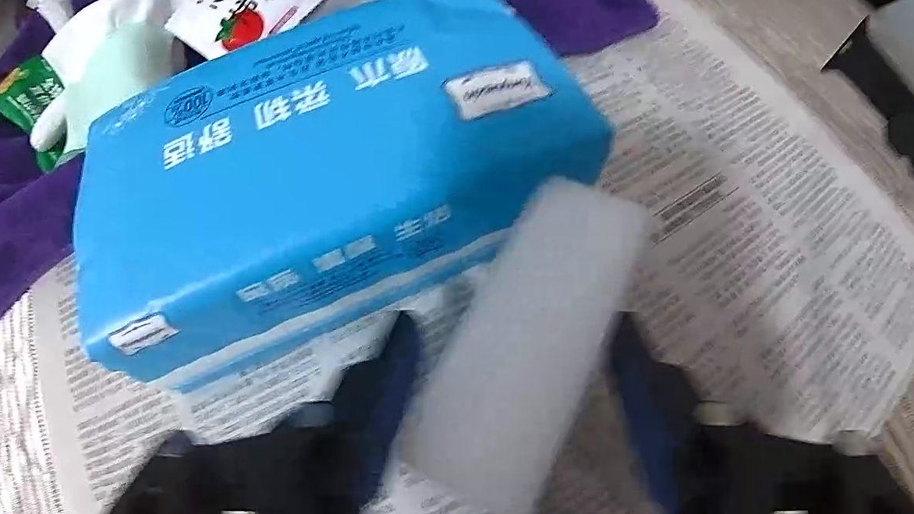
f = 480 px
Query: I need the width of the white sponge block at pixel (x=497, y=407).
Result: 3 centimeters.
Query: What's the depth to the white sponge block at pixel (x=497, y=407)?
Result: 9 centimeters.
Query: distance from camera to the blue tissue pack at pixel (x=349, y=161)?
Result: 11 centimeters.
